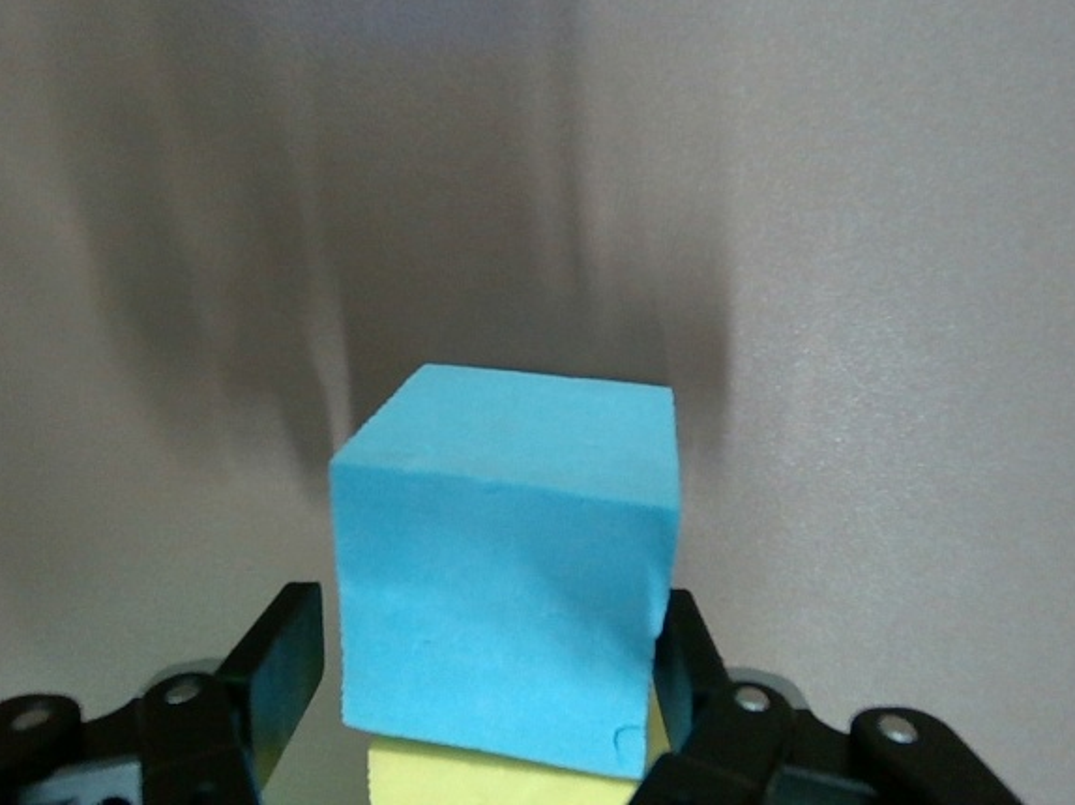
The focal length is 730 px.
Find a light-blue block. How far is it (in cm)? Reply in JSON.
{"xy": [504, 500], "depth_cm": 12.2}
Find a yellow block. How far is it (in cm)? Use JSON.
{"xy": [409, 772], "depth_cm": 14.2}
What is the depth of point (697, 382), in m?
0.171
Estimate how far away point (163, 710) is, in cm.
10.6
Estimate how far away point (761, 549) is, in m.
0.182
